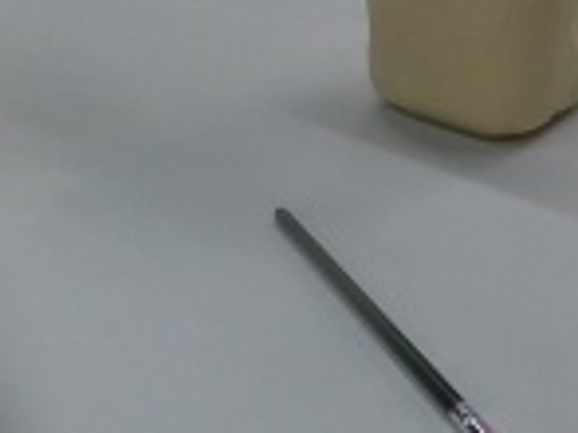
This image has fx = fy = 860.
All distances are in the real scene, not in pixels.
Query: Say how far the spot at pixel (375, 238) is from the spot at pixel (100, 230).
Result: The distance is about 10.2 cm.
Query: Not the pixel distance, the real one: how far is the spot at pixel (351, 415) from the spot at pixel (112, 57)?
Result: Estimated: 28.7 cm.
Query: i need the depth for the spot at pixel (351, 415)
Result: 23.1 cm, roughly.
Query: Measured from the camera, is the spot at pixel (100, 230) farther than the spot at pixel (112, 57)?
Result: no
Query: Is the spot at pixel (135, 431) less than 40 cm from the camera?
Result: yes
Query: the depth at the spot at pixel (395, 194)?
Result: Estimated at 32.5 cm.
